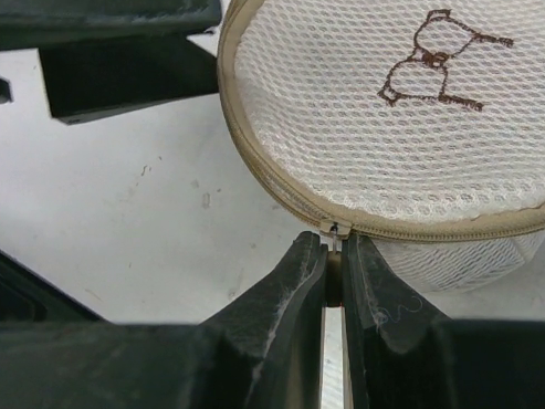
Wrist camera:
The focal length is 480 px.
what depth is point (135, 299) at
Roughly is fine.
Around 0.36 meters.
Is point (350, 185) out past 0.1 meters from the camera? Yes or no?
Yes
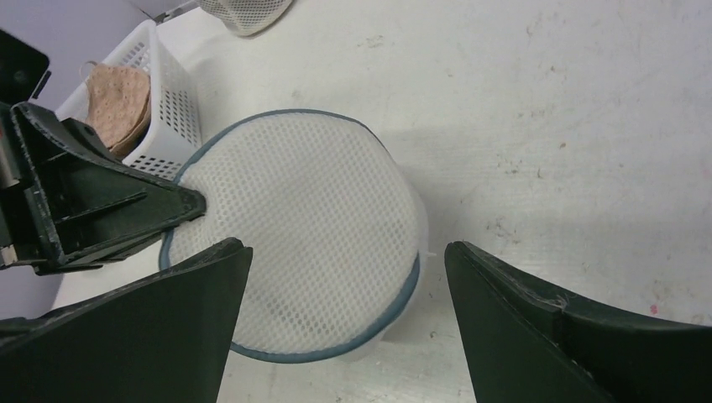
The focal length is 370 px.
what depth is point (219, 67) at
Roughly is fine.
Around 0.60 meters.
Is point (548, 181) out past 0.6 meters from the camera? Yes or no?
No
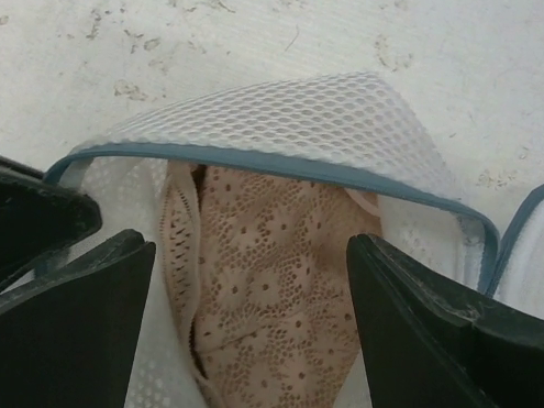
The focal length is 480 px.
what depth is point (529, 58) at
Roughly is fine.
Around 0.26 meters.
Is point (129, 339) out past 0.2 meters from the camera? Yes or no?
No
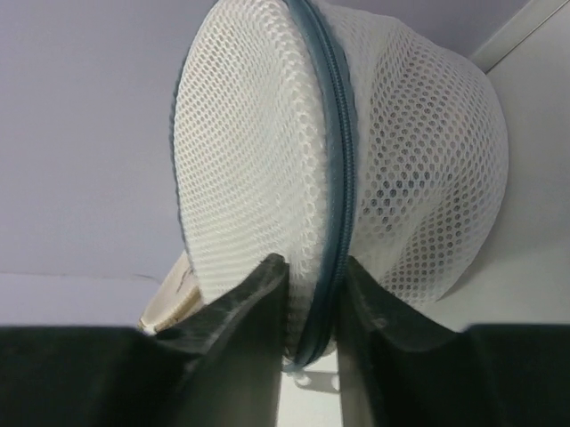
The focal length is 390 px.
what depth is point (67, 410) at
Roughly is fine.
Around 0.03 meters.
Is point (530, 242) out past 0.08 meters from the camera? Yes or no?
Yes
